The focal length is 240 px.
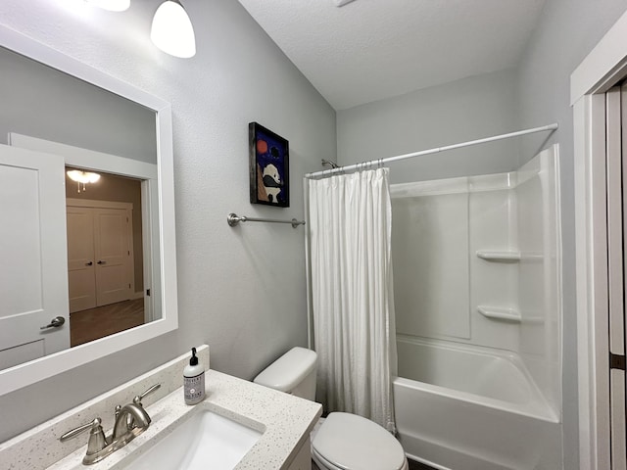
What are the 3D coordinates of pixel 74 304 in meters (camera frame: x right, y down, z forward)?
(-0.67, 0.19, 0.66)

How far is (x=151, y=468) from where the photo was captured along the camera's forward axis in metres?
0.65

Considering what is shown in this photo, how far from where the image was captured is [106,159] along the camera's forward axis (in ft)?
2.44

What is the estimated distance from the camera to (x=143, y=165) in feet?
2.70

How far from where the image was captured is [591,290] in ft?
2.79

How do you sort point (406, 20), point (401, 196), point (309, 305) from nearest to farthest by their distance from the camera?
1. point (406, 20)
2. point (309, 305)
3. point (401, 196)

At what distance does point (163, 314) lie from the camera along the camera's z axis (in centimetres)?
85

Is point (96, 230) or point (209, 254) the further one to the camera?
point (209, 254)

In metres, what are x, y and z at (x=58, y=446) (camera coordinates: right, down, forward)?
(-0.63, 0.52, 0.59)

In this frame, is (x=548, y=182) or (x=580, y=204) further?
(x=548, y=182)

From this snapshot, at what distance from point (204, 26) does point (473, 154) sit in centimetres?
194

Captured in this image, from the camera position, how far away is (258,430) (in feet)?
2.34

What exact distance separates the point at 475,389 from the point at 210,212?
221cm

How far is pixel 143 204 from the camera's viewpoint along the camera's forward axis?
2.71ft

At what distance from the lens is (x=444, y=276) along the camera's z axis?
6.35 ft

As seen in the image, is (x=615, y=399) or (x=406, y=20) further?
(x=406, y=20)

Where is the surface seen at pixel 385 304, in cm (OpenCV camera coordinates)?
(44, 42, 145)

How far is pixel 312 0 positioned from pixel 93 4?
938 mm

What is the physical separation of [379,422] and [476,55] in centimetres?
244

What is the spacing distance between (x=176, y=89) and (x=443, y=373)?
8.26 feet

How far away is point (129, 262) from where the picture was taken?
2.64 ft

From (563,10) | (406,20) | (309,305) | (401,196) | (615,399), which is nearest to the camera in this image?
(615,399)

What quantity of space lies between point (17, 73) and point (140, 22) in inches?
16.7
